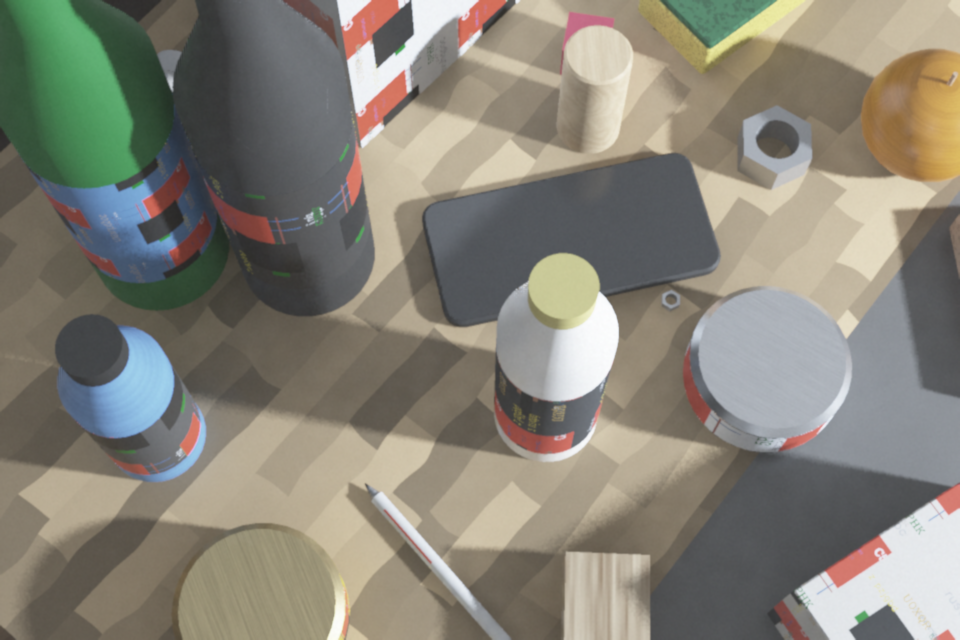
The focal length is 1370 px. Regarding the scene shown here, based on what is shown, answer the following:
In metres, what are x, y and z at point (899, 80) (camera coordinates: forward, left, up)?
(0.748, -0.229, 0.131)

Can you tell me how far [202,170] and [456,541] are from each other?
233 millimetres

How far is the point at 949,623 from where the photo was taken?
2.092 ft

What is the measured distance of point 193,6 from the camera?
838 mm

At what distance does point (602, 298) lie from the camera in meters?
0.624

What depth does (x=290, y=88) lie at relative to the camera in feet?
1.878

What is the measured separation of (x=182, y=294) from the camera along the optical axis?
753 millimetres

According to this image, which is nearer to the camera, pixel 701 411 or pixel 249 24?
pixel 249 24

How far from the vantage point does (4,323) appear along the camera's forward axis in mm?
762

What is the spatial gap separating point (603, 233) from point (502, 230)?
2.24 inches

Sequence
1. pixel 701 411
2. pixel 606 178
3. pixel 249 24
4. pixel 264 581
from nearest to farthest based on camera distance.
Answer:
pixel 249 24 < pixel 264 581 < pixel 701 411 < pixel 606 178

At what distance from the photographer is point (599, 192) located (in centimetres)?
78.2

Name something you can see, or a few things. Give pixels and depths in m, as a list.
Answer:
- phone (577, 215): 0.777 m
- bottle (553, 359): 0.605 m

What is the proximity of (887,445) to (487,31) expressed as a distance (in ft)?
1.105

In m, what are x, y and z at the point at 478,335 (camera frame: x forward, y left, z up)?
(0.759, 0.001, -0.009)

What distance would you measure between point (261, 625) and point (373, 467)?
107mm

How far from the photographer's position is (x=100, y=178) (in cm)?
61.8

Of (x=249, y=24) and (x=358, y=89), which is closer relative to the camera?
(x=249, y=24)
